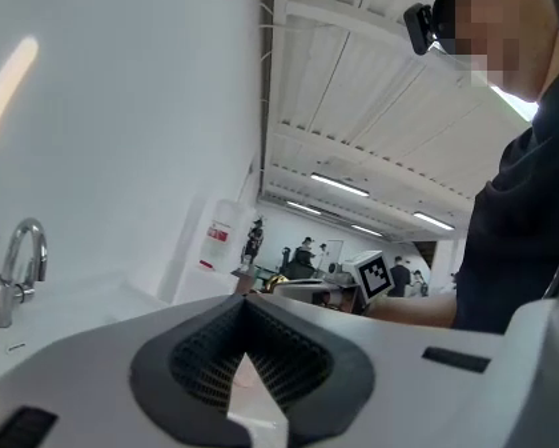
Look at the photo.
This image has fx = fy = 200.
Q1. Depth-wise, which is further back, point column 368, row 64 or point column 393, row 123? Reply in plain English.
A1. Probably point column 393, row 123.

Q2. Of the two, point column 168, row 103 and point column 336, row 212, which is closest to the camera? Reply in plain English.
A2. Point column 168, row 103 is the nearer one.

Q3. depth of point column 204, row 163
Reply in plain English.
A3. Its depth is about 1.24 m.

Q4. Which is closer to where the photo was taken from, point column 348, row 152 or point column 317, row 219? Reply in plain English.
A4. The closer one is point column 348, row 152.

Q5. How far is point column 348, row 152 located from point column 368, row 64? Reply in plain English.
A5. ~1.60 m

